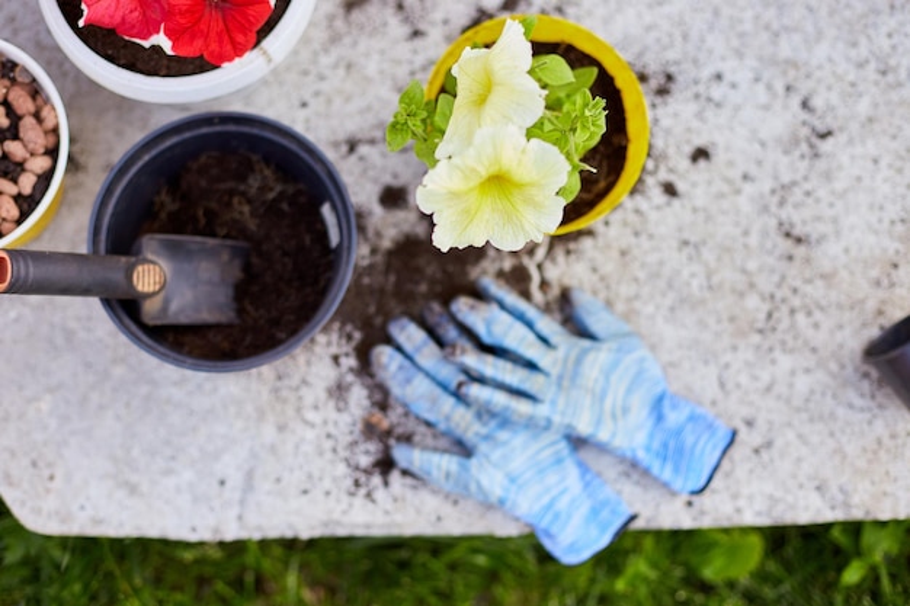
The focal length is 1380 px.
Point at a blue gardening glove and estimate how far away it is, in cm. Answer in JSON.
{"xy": [585, 384], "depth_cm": 103.9}
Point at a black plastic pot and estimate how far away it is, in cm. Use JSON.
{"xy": [167, 162], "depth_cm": 98.0}
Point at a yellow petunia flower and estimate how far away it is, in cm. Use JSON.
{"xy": [496, 192], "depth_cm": 79.5}
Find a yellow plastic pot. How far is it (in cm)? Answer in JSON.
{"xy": [606, 61], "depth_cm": 97.0}
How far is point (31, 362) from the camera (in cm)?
104.1
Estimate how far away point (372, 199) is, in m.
1.051
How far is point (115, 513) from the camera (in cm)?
104.9
